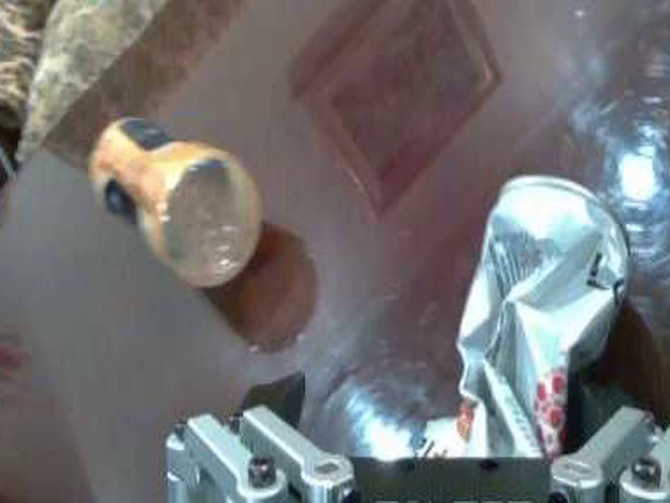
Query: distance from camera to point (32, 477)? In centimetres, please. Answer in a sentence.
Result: The z-distance from the camera to point (32, 477) is 43.6 centimetres.
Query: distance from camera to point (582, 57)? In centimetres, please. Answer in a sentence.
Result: The z-distance from the camera to point (582, 57) is 29.3 centimetres.
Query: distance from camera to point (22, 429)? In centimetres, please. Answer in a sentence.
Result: The z-distance from the camera to point (22, 429) is 47.7 centimetres.
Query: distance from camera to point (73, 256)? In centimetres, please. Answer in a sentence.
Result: The z-distance from the camera to point (73, 256) is 57.4 centimetres.
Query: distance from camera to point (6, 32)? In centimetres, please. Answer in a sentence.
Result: The z-distance from the camera to point (6, 32) is 148.9 centimetres.
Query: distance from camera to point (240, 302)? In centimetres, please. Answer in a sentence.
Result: The z-distance from the camera to point (240, 302) is 38.2 centimetres.
